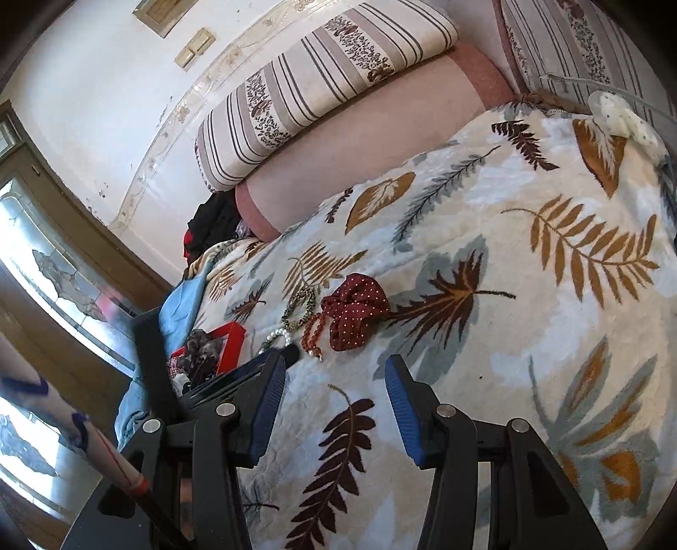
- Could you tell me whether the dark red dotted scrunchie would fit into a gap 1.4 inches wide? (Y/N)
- N.
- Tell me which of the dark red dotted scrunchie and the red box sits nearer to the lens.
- The dark red dotted scrunchie.
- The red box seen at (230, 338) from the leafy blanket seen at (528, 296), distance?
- 16.1 inches.
